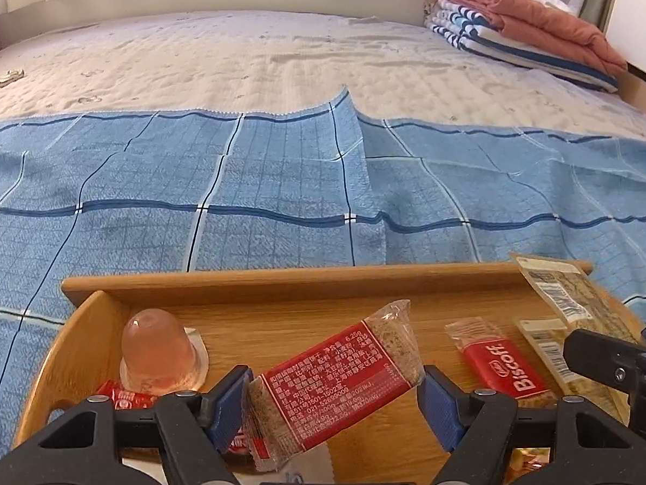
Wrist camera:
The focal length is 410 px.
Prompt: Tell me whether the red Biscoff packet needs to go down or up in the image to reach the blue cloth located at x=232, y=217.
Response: up

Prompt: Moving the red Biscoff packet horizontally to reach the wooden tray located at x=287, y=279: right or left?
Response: left

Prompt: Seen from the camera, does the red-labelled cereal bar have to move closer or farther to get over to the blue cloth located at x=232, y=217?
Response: farther

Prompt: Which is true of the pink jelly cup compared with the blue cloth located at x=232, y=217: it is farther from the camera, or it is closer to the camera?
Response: closer

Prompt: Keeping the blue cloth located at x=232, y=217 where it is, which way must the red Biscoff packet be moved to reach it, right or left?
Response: left

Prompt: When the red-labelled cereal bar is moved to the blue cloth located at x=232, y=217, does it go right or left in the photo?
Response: left

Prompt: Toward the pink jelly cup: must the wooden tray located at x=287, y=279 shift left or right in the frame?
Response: left

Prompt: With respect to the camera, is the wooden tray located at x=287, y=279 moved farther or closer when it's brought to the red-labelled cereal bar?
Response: closer

